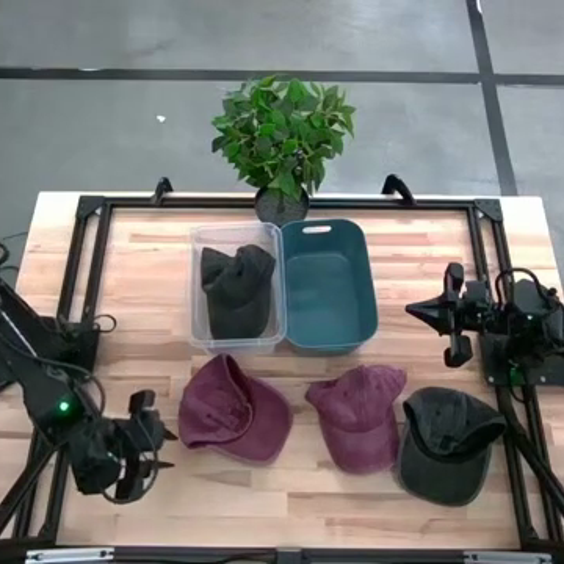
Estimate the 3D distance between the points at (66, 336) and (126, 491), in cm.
31.0
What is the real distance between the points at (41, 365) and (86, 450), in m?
0.136
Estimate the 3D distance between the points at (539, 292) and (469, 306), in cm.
10.9
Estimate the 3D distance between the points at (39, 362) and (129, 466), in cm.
23.7
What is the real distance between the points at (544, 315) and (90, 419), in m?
0.742
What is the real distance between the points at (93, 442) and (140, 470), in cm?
12.3
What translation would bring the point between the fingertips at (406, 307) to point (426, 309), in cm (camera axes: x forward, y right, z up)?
-1.5, 3.2, -0.2
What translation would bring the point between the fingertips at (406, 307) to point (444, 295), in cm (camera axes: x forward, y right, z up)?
-1.6, 6.3, 2.3
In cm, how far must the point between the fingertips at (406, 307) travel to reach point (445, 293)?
7.2
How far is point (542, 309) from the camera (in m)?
0.786
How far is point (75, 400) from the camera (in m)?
0.725
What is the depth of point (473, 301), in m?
0.817
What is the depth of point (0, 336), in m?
0.683
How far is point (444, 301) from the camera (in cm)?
87.9
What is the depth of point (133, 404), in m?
0.874
